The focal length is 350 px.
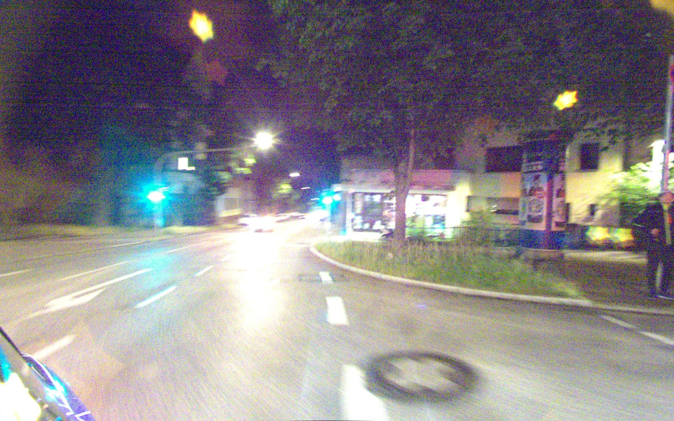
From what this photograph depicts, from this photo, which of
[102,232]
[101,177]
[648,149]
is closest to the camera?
[648,149]

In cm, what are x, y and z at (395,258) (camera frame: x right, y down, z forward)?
(185, 141, 1025)

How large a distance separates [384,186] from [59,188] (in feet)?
95.2

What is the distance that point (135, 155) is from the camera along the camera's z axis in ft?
84.5

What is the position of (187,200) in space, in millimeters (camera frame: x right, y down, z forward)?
(-14013, -838, 33959)

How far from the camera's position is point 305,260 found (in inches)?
482

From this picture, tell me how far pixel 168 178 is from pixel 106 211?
6150 millimetres

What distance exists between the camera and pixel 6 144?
2805 cm

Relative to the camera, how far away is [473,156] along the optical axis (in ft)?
62.3

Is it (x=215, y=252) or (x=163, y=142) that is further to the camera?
(x=163, y=142)

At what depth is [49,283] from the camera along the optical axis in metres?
7.56

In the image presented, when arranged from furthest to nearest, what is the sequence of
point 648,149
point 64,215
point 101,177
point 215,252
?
point 64,215 > point 101,177 > point 648,149 > point 215,252

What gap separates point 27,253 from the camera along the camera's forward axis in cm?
1265

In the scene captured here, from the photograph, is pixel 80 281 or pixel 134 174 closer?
pixel 80 281

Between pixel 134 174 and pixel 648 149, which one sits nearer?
pixel 648 149

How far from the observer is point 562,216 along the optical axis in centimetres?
1137

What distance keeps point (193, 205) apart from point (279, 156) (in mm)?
30335

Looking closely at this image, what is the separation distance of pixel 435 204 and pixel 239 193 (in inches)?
1460

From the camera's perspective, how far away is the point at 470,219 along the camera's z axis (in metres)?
19.1

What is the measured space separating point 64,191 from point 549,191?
117 feet

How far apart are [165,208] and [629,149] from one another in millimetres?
31748

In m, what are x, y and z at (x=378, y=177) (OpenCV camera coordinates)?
(2.61, -1.72, 19.35)

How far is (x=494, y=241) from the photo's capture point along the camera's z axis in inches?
619
